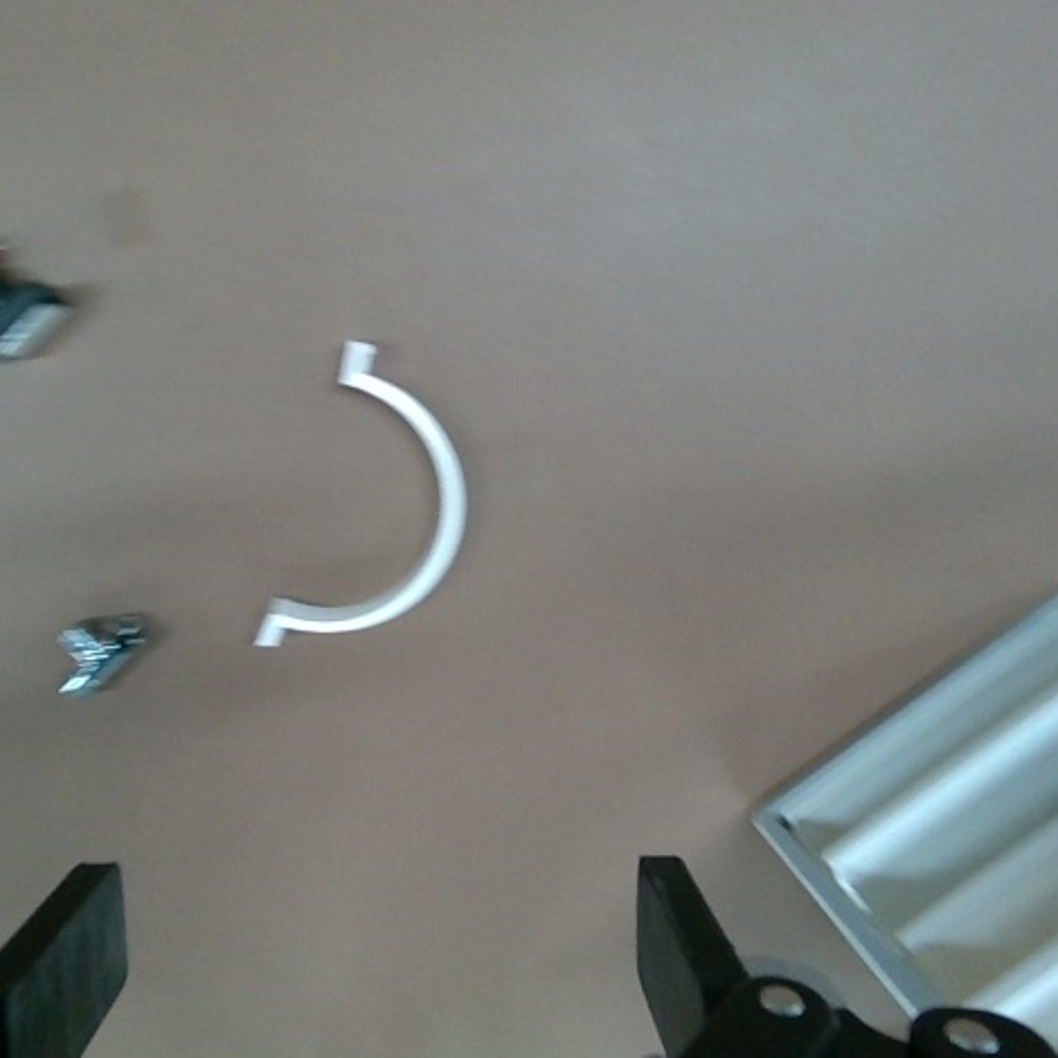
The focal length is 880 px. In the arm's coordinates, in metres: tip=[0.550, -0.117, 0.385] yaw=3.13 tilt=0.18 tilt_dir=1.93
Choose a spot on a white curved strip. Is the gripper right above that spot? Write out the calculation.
White curved strip: at (284, 617)
Spot straight below the gripper: (380, 491)
Gap right in the image: about -0.062 m
Gap up in the image: about -0.075 m
Image right, in the arm's axes = (cos(yaw), sin(yaw)) = (cos(3.13), sin(3.13)) = (-1.000, 0.012)
Image up, in the arm's axes = (-sin(yaw), cos(yaw)) = (-0.012, -1.000)
Move = gap right * image right + gap up * image up = -0.062 * (-1.000, 0.012) + (-0.075) * (-0.012, -1.000) = (0.063, 0.074) m
Target = tip + move = (0.550, -0.117) + (0.063, 0.074) = (0.613, -0.043) m
Distance to move = sqrt(0.063^2 + 0.074^2) = 0.097 m
Lined up (within 0.02 m)? 0.097 >= 0.02, so no
